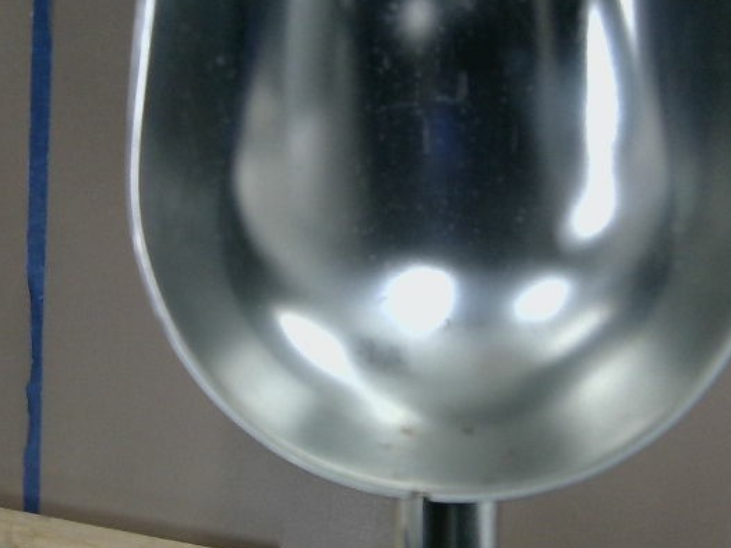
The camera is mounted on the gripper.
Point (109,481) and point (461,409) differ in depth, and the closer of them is point (461,409).
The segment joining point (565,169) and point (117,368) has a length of 29.6 cm.
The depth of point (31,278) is 33.4 cm.
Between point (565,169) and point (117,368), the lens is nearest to point (565,169).
